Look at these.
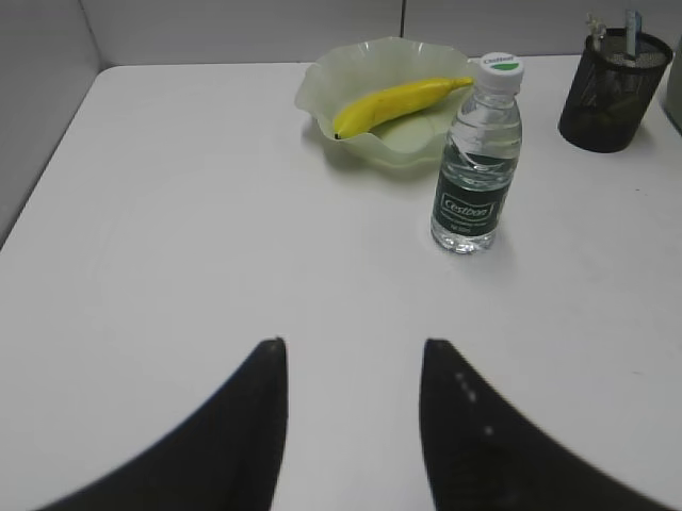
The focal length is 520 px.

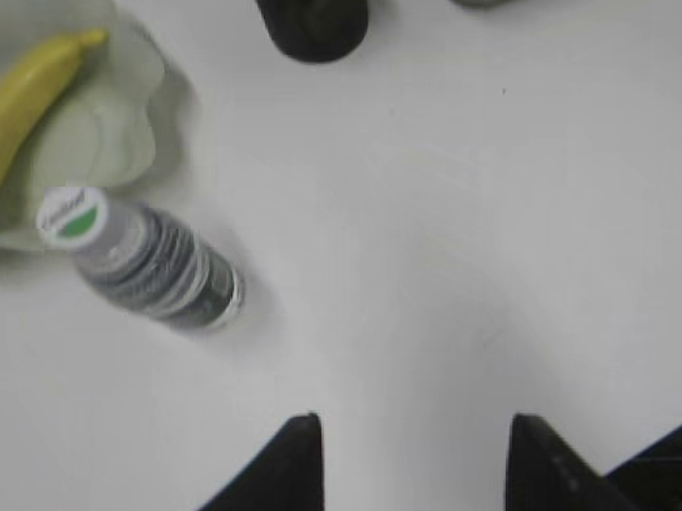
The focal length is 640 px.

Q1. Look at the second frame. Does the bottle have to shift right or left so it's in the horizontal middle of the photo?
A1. right

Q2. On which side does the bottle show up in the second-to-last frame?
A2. right

